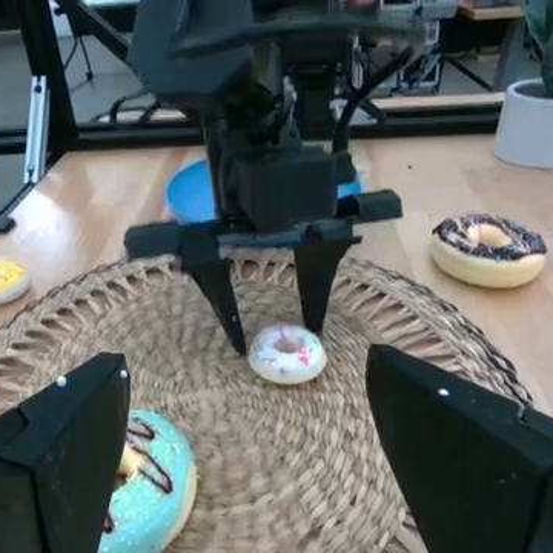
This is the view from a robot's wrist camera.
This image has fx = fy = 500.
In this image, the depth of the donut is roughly 303 mm.
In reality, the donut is 47 mm wide.
